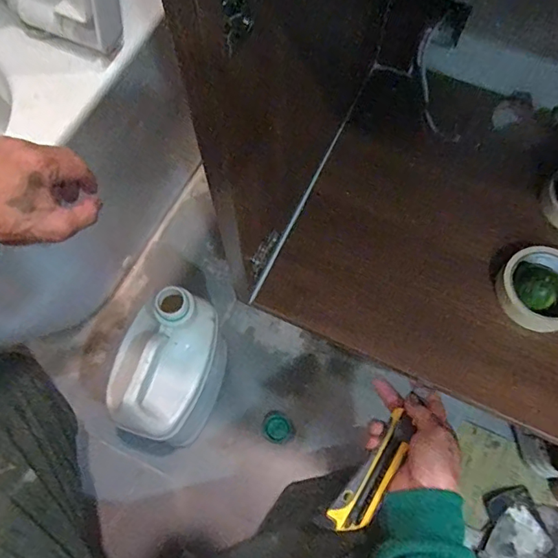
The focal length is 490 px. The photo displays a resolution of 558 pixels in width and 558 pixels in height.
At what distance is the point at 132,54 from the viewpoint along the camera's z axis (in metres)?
0.522

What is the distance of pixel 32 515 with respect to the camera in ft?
1.617

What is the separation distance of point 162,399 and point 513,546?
53.5 cm

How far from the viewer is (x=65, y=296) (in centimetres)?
70.0

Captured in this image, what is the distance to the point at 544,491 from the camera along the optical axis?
71.1 cm

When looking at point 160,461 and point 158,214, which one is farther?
point 158,214

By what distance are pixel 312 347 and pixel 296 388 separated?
2.84 inches

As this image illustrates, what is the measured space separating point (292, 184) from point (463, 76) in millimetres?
289

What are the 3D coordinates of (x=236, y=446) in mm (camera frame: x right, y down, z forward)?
(-65, 257, 747)

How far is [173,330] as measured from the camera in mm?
592

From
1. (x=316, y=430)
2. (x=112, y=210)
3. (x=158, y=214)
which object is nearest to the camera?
(x=112, y=210)

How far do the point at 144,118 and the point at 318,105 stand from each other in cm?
22.6

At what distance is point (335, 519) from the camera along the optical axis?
1.510ft

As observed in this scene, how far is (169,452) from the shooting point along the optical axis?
0.735 metres

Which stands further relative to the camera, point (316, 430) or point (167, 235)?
point (167, 235)

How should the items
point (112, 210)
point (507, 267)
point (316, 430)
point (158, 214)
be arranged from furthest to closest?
point (158, 214), point (316, 430), point (112, 210), point (507, 267)

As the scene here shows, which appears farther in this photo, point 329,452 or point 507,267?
point 329,452

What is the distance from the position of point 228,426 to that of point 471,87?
0.606m

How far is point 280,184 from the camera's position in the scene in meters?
0.603

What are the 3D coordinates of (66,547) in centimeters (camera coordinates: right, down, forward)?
(-21.7, 27.5, 49.7)

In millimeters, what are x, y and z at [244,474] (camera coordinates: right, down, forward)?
(-52, 296, 733)

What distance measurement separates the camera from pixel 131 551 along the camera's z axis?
0.684 m

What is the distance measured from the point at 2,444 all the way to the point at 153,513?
0.273 m
